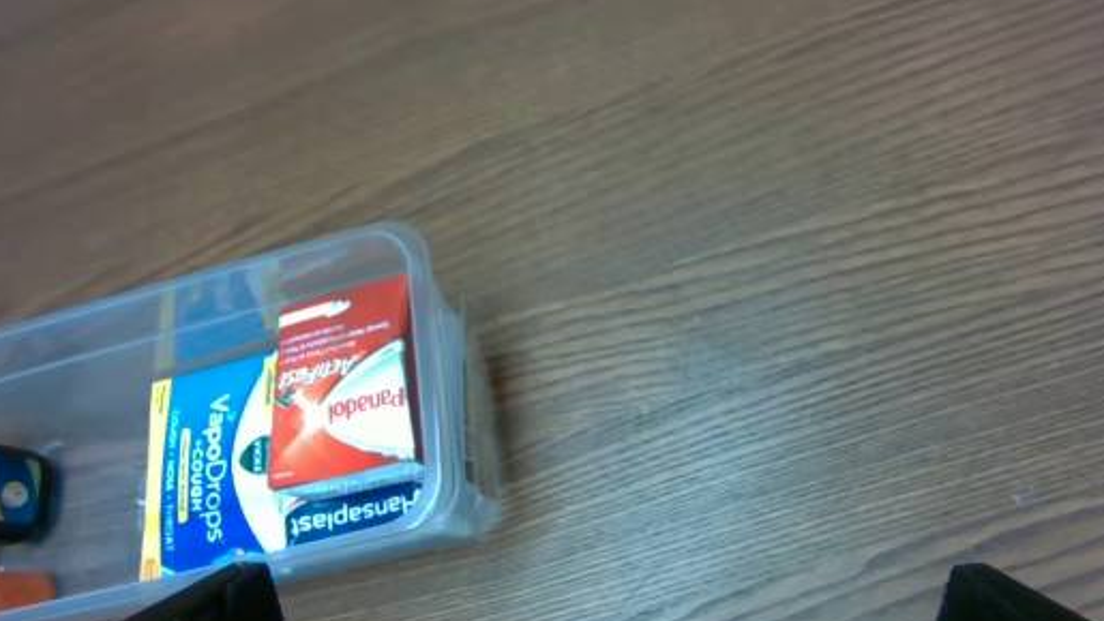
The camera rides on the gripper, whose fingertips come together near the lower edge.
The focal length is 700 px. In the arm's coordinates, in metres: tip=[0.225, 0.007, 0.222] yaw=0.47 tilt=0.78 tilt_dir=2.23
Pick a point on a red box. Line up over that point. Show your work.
Red box: at (344, 433)
Where the gripper would land: (695, 596)
Gap right in the picture ~ -0.140 m
Gap up in the picture ~ 0.063 m
Picture right, in the arm's axes = (cos(yaw), sin(yaw)) = (cos(0.47), sin(0.47)) = (0.892, 0.453)
Picture up, in the arm's axes = (-sin(yaw), cos(yaw)) = (-0.453, 0.892)
Move = gap right * picture right + gap up * picture up = -0.140 * (0.892, 0.453) + 0.063 * (-0.453, 0.892) = (-0.153, -0.007) m
Goal = tip + move = (0.225, 0.007) + (-0.153, -0.007) = (0.072, 0.000) m
Distance to move = sqrt((-0.153)**2 + (-0.007)**2) = 0.153 m
Lined up before moving (within 0.02 m)? 0.153 >= 0.02, so no
